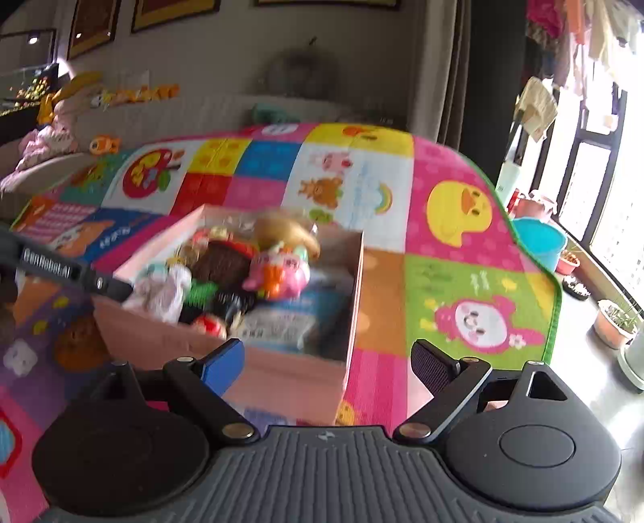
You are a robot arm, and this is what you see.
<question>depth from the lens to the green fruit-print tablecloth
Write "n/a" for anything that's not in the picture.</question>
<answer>n/a</answer>
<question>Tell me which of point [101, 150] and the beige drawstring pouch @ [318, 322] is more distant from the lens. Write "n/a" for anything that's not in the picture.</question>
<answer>n/a</answer>
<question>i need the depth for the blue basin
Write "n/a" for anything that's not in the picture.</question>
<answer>roughly 94 cm</answer>
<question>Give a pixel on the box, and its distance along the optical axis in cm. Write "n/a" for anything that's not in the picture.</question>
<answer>[282, 378], 17 cm</answer>
